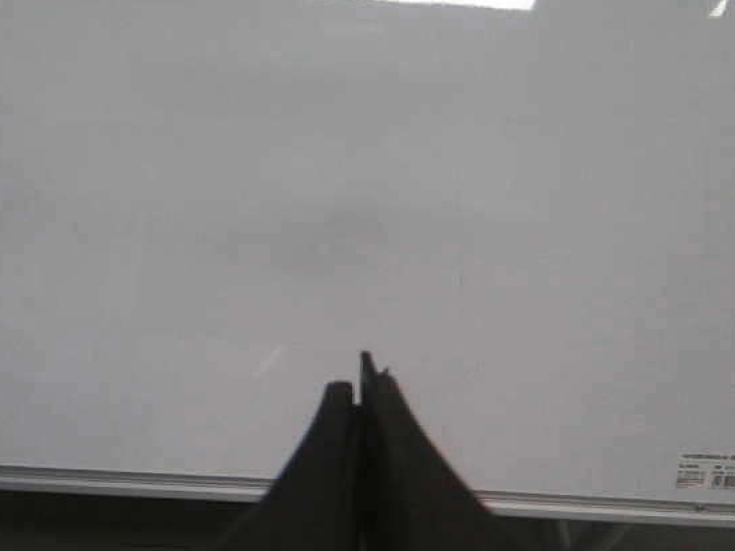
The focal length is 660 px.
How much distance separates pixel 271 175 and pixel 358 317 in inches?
4.04

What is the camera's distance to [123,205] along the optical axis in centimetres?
37.7

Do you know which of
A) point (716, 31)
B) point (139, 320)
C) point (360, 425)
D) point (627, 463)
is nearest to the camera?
point (360, 425)

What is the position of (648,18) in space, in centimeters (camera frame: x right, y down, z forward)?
(14.5, -13.3, 34.2)

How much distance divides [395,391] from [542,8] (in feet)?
0.96

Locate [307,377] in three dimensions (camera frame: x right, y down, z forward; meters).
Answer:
(-0.039, 0.065, 0.424)

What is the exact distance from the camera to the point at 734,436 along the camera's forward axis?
450 mm

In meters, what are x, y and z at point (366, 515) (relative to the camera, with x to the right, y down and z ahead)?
(0.000, 0.033, 0.093)

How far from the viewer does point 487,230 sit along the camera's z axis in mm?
387

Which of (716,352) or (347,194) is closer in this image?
(347,194)

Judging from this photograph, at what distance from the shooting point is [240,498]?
453mm

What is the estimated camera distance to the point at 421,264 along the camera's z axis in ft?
1.29

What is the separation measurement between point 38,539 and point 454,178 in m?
1.07

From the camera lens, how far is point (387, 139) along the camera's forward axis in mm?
365

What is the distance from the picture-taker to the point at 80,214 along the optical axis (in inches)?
14.93

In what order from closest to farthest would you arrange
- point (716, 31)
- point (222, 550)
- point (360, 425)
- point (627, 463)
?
point (222, 550) < point (360, 425) < point (716, 31) < point (627, 463)

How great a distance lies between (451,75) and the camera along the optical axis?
1.156 feet

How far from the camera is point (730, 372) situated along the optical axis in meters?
0.43

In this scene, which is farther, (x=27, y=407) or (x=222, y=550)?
(x=27, y=407)

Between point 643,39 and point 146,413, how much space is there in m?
0.37

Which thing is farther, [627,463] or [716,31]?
[627,463]

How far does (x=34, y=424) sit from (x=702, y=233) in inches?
17.05

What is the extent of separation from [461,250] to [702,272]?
0.14m
